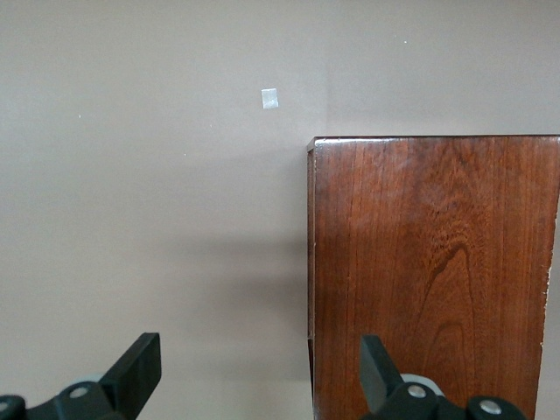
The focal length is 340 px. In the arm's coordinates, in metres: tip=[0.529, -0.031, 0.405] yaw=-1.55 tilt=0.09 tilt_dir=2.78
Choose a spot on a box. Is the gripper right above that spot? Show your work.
Box: pixel (438, 270)
Spot straight below the gripper: (285, 207)
Offset right in the picture ≈ 0.172 m
Offset up in the picture ≈ -0.038 m
Picture right, in the arm's axes = (cos(yaw), sin(yaw)) = (cos(-1.55), sin(-1.55)) = (0.021, -1.000)
Picture up, in the arm's axes = (-sin(yaw), cos(yaw)) = (1.000, 0.021)
Move = offset right × picture right + offset up × picture up = 0.172 × (0.021, -1.000) + (-0.038) × (1.000, 0.021) = (-0.034, -0.173) m
Goal = tip + move = (0.529, -0.031) + (-0.034, -0.173) = (0.495, -0.204) m
Distance to move = √((-0.034)² + (-0.173)²) = 0.176 m
Lined up (within 0.02 m)? 0.176 ≥ 0.02, so no
